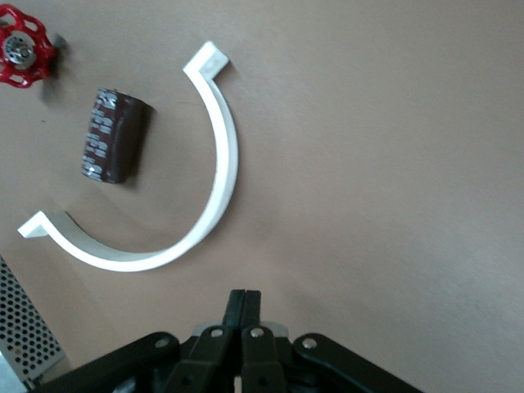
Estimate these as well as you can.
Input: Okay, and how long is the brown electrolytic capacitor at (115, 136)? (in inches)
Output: 2.4
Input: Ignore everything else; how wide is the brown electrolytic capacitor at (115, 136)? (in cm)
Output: 3.6
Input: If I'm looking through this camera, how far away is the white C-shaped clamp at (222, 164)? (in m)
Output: 0.204
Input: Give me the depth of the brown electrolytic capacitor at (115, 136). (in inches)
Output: 8.3
